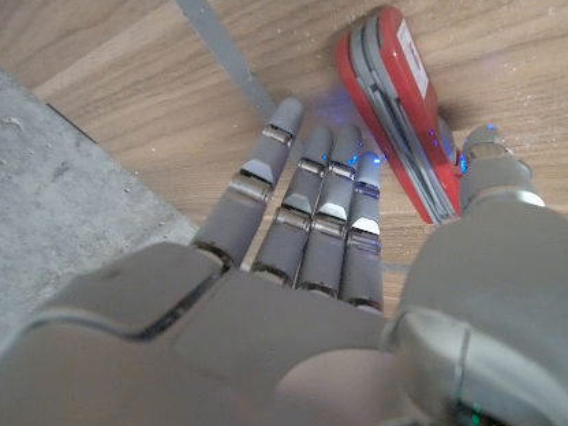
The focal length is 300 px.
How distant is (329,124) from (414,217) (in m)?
0.099

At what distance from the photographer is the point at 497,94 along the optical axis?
129 millimetres

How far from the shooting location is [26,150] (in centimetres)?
31.6

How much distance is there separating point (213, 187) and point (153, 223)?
108mm

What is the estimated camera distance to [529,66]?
0.115 meters

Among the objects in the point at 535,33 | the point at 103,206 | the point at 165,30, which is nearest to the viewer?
the point at 535,33

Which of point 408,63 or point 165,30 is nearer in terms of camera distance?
point 408,63

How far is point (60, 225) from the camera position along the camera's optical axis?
330mm

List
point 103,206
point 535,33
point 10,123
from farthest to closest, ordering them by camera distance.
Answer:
point 103,206 → point 10,123 → point 535,33

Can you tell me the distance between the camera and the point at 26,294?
0.311 meters

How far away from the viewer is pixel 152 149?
30.9 centimetres

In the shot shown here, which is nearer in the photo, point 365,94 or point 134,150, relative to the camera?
point 365,94

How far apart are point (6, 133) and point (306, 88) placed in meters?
0.273

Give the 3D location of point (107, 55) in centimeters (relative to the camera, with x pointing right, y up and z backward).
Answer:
(-11.3, 9.6, -23.2)

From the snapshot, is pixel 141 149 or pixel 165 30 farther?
pixel 141 149

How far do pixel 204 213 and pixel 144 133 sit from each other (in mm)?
113

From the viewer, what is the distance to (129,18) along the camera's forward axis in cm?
19.8

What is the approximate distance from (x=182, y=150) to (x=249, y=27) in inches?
5.81

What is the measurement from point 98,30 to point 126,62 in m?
0.019

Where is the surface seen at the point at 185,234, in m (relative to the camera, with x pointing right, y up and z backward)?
(-0.118, -0.025, -0.413)

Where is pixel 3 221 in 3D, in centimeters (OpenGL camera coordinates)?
(-22.5, -0.8, -30.4)

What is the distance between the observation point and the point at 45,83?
29.4cm

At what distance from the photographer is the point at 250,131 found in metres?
0.230
